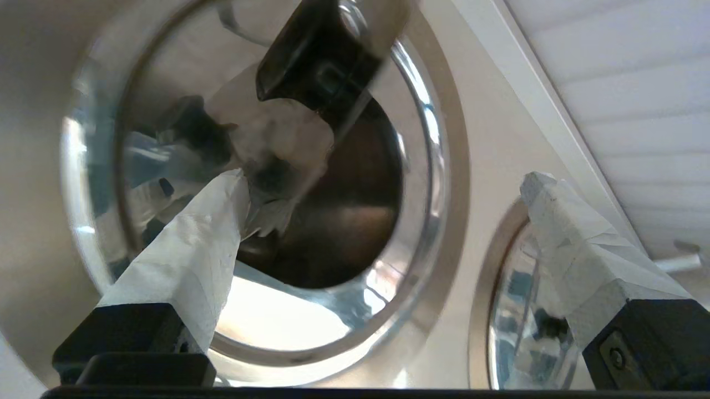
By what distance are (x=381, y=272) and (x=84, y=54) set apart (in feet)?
0.69

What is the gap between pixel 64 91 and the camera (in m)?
0.15

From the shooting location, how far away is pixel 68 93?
0.495 feet

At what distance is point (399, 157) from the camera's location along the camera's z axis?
0.936ft

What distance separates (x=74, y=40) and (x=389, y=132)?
194 millimetres

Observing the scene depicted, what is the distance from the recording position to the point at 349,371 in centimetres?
23.9

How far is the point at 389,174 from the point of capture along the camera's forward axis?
28.1 centimetres

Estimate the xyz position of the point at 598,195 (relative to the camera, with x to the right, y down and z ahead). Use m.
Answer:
(0.358, -0.013, 0.527)

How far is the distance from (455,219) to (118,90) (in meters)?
0.27

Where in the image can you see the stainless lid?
(328, 49)

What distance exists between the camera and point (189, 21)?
0.18m

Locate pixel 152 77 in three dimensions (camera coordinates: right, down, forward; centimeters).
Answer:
(-9.6, -6.1, 17.0)

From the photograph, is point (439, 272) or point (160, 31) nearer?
point (160, 31)

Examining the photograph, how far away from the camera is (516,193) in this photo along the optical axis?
0.41 meters

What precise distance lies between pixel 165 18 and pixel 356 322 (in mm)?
206

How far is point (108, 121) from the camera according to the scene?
15.7 centimetres
